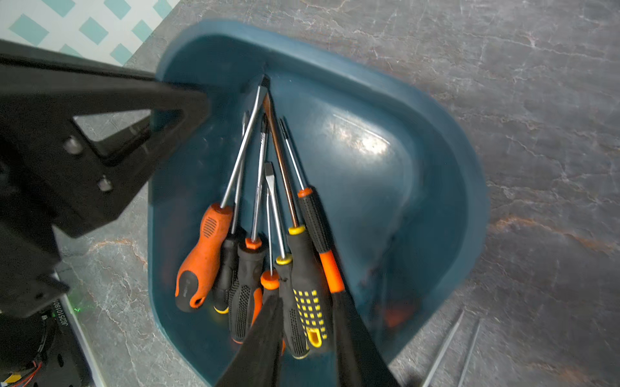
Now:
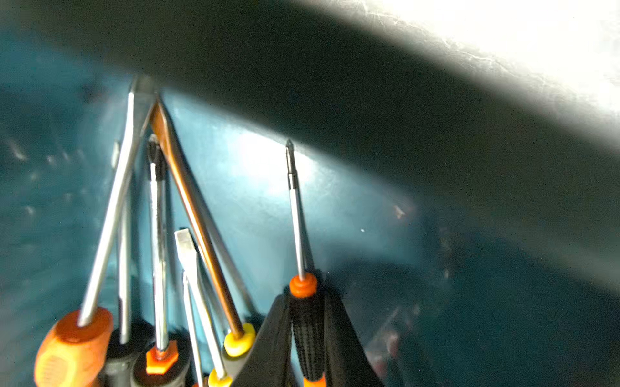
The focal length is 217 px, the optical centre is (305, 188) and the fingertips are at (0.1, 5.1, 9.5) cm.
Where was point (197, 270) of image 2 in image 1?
[274, 186]
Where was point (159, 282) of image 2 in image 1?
[257, 198]
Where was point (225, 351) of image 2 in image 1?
[288, 232]
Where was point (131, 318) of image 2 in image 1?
[237, 224]
